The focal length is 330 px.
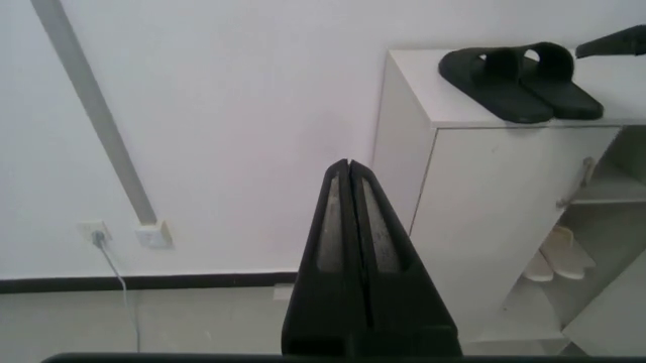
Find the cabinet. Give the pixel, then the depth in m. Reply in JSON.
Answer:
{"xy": [485, 202], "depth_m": 0.499}

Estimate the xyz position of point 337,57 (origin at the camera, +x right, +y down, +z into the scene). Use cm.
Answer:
(3.1, -25.3, 64.4)

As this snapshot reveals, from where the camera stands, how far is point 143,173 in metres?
0.803

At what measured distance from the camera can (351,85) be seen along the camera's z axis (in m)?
0.681

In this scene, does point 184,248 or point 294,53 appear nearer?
point 294,53

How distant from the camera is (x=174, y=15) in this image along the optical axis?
582 mm

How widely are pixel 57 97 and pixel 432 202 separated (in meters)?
0.760

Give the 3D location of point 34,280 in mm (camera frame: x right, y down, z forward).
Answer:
(-934, 307, 1059)

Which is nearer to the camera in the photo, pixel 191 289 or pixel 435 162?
pixel 435 162

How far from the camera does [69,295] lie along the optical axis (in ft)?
3.588

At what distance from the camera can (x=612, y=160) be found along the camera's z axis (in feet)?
2.396

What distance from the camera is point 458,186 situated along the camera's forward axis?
46.9 centimetres

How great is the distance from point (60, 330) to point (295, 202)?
86.5cm

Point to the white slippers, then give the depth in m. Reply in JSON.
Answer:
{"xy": [560, 256], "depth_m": 0.785}

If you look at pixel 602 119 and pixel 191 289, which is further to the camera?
pixel 191 289

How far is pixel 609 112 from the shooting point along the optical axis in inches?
17.05

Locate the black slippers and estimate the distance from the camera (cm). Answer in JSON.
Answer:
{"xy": [520, 75], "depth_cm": 47.8}

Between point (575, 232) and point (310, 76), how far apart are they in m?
0.785

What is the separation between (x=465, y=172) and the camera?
0.455 metres

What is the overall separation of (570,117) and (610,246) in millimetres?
529
